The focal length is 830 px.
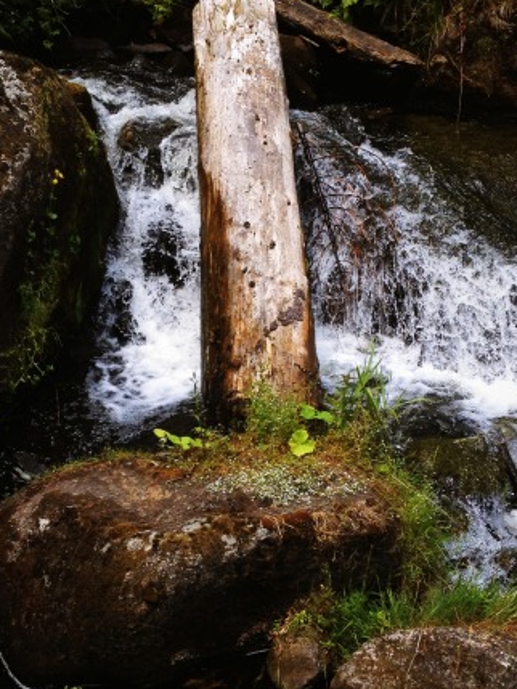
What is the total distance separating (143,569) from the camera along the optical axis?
13.2ft

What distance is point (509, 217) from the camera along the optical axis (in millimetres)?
7825

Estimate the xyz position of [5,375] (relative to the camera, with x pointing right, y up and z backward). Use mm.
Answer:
(-1742, -211, -5637)

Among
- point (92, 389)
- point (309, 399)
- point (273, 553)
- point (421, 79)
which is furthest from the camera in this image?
point (421, 79)

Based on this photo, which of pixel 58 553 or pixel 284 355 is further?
pixel 284 355

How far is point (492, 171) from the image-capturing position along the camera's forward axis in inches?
328

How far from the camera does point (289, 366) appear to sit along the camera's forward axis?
534cm

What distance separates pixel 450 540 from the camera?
5.03 m

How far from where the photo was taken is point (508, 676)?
3.77 m

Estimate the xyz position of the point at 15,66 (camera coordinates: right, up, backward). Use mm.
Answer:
(-1794, 2046, -6092)

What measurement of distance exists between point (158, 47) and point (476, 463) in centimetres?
628

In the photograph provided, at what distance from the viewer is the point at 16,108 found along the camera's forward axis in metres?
5.91

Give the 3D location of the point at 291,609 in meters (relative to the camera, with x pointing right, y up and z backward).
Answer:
(0.17, -1.37, -4.26)

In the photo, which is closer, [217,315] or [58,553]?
[58,553]

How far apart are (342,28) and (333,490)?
5.89 m

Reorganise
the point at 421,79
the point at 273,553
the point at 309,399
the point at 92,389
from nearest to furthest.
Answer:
the point at 273,553, the point at 309,399, the point at 92,389, the point at 421,79

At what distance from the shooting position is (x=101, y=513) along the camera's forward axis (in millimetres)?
4340

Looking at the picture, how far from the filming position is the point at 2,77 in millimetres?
5969

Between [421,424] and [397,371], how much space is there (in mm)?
734

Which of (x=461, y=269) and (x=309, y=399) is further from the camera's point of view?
(x=461, y=269)

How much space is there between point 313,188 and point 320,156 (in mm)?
511

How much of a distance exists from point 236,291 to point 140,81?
4273 millimetres

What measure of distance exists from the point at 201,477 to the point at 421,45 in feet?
21.3
